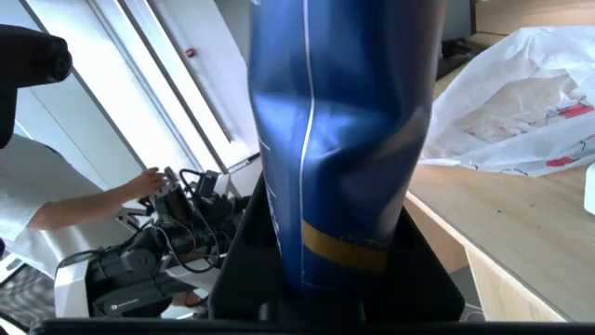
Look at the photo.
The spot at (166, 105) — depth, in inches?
118.5 in
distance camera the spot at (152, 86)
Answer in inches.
115.5 in
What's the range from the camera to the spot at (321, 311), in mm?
63 mm
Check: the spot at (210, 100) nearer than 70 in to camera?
No
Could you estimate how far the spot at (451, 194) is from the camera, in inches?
17.3 in
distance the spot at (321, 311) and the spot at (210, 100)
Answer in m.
3.245 m
